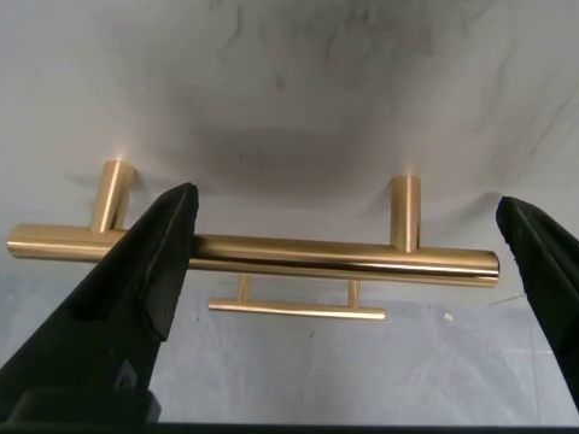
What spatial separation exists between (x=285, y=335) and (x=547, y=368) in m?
0.322

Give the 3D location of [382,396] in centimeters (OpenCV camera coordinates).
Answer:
(11.2, 21.5, 46.1)

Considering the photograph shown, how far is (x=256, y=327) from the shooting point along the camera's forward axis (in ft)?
1.649

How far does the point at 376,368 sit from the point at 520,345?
18.1 centimetres

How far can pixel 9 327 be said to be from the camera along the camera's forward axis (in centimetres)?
54.5

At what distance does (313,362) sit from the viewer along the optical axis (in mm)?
482

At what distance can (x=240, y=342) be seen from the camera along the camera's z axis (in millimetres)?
499

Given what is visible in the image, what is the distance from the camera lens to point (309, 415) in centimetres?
46.4

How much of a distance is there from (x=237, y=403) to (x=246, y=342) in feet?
0.231

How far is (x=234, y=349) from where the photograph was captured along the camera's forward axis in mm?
498

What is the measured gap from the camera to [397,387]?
462mm

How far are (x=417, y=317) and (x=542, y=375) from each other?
160mm

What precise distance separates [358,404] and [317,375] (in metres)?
0.059

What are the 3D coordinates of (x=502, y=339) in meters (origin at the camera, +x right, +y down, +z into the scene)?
(0.265, 0.153, 0.466)

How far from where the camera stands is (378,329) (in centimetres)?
48.4

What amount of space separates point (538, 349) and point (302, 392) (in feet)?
0.970

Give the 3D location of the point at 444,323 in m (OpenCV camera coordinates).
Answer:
(0.196, 0.135, 0.480)

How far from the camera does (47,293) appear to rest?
0.552m
